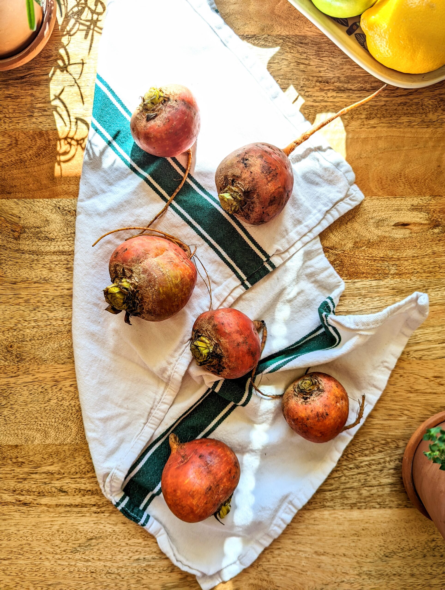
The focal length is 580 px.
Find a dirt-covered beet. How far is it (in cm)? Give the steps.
Position in the image: (149, 278)
Edges: (104, 295), (192, 262)
Span in pixels = √((192 - 104)² + (295 - 262)²) = 94 px
Real span ≈ 7.5 cm
Distance = focal length · real span / span in pixels = 580 · 7.5 / 94 = 46.3 cm
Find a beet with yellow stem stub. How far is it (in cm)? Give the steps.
Position in the image: (263, 176)
Edges: (223, 208), (385, 84)
Span in pixels = √((385 - 223)² + (208 - 84)²) = 204 px
Real span ≈ 16.9 cm
Distance = focal length · real span / span in pixels = 580 · 16.9 / 204 = 48.0 cm
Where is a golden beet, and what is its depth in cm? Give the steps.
Position in the image: (199, 479)
Edges: (191, 521), (207, 439)
Span in pixels = √((207 - 191)² + (521 - 439)²) = 84 px
Real span ≈ 7.1 cm
Distance = focal length · real span / span in pixels = 580 · 7.1 / 84 = 49.0 cm
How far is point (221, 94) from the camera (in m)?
0.527
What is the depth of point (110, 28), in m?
0.519
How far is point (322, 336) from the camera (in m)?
0.534
